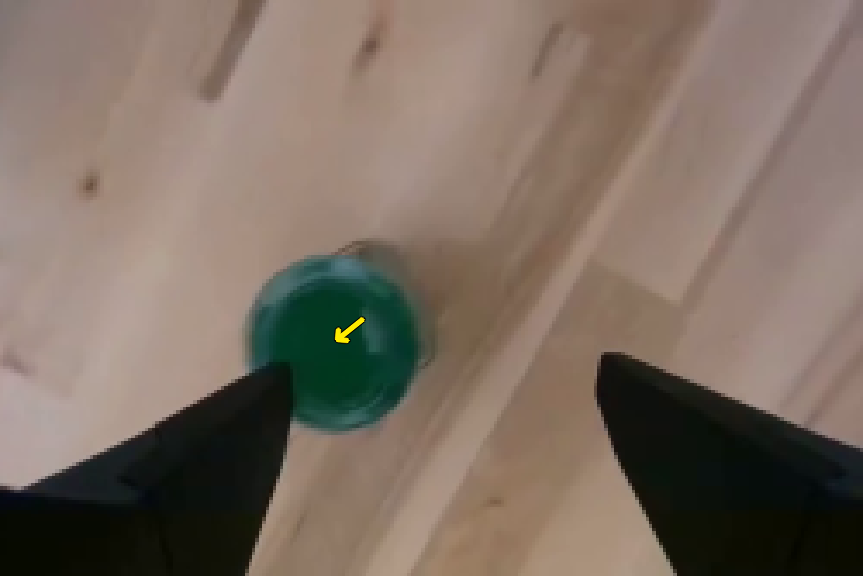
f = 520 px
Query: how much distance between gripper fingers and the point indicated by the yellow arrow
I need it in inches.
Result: 1.1 inches
